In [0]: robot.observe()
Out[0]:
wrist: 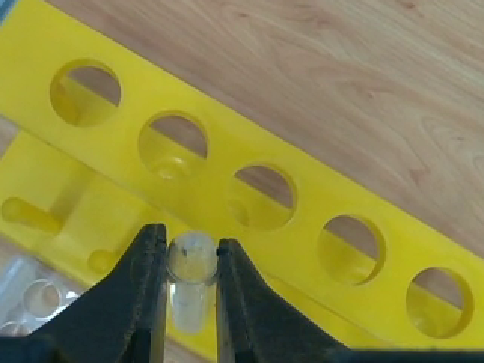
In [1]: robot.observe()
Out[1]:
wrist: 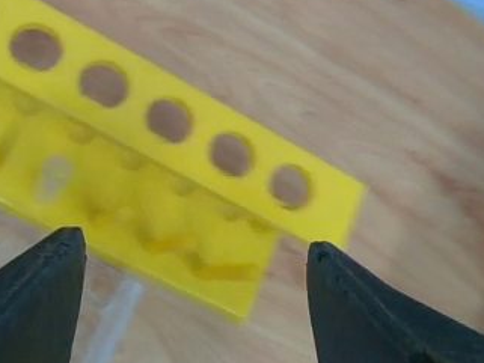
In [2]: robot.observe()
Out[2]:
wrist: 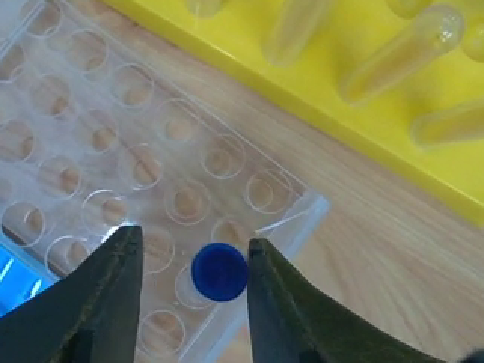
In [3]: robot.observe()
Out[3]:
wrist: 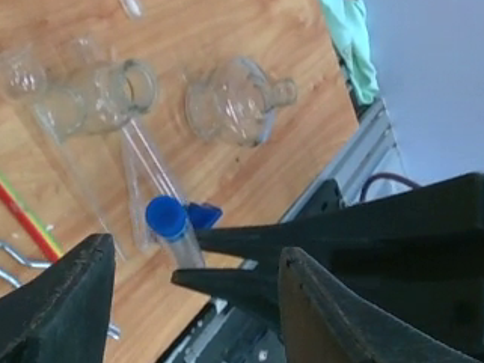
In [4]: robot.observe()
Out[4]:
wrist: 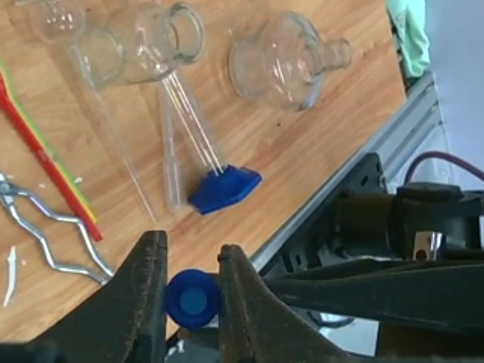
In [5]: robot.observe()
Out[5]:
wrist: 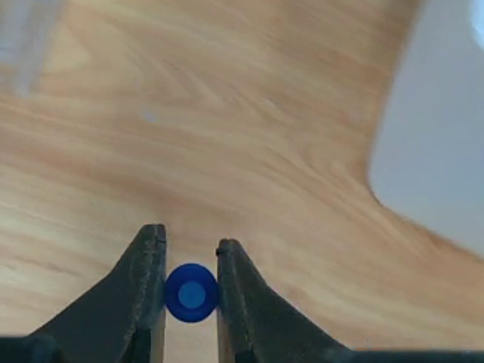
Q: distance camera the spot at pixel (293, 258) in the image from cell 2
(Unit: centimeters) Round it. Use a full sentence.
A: The spot at pixel (293, 258) in the image from cell 2 appears at a camera distance of 23 cm.
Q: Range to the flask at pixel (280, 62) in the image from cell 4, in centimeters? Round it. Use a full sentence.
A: The image puts the flask at pixel (280, 62) in the image from cell 4 at a depth of 45 cm.
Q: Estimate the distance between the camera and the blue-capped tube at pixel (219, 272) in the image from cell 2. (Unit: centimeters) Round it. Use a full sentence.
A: The blue-capped tube at pixel (219, 272) in the image from cell 2 sits 14 cm from the camera.
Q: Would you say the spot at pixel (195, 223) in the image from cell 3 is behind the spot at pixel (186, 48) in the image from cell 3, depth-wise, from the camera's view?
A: No
